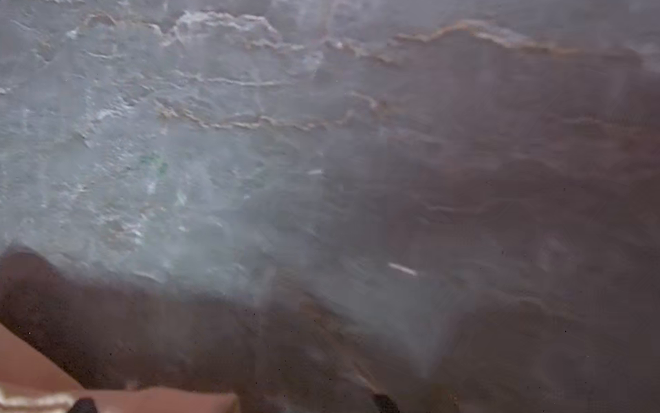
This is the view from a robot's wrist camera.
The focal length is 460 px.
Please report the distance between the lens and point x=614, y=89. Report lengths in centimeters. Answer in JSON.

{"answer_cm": 11.7}

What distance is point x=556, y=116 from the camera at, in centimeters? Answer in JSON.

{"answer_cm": 11.9}

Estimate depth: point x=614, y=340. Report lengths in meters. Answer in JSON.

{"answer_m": 0.112}

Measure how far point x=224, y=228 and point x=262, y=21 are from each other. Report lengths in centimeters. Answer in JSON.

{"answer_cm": 6.1}

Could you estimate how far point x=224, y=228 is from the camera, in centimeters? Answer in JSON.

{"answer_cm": 13.5}

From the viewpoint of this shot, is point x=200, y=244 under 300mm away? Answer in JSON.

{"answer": true}

